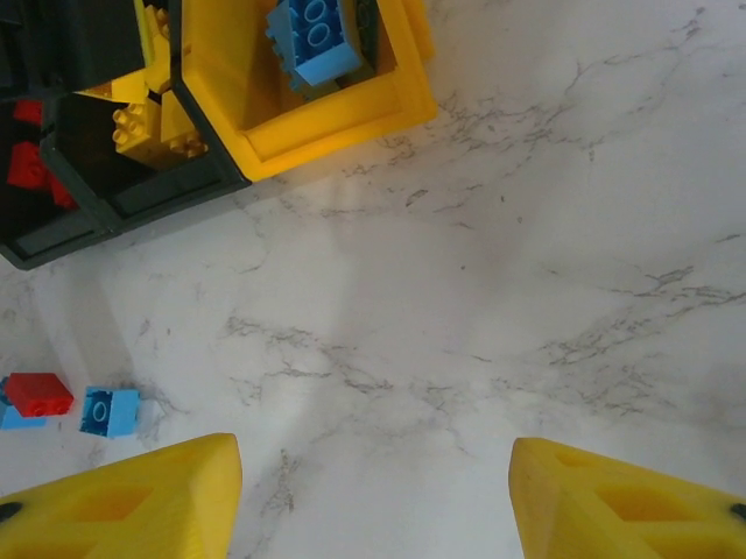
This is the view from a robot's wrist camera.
In the left-right direction, how far is the yellow bin at (x=271, y=131) from the fingers? Use m. Just the number. Use signs: + is right. Answer: -0.060
How far do the fingertips need to slide left or right to match up with the blue lego at (x=110, y=410)? Use m. Just the number. Positive means right. Answer: -0.179
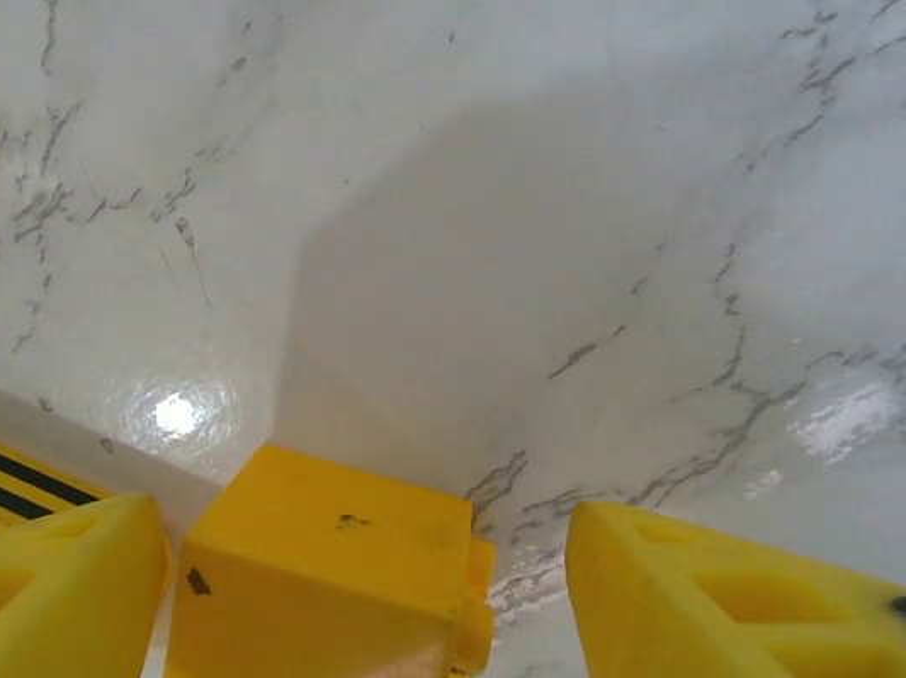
In the left-right direction, how far is the yellow lego at (x=322, y=568) from the fingers? Use m. Just the number. Use signs: + is right. Answer: -0.006
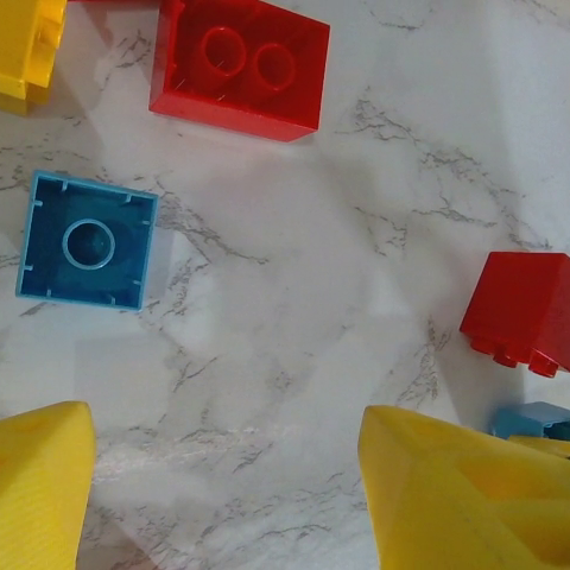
In the left-right direction, how far is the red lego at (x=534, y=305) from the fingers? Use m. Just the number. Positive means right. Answer: +0.116
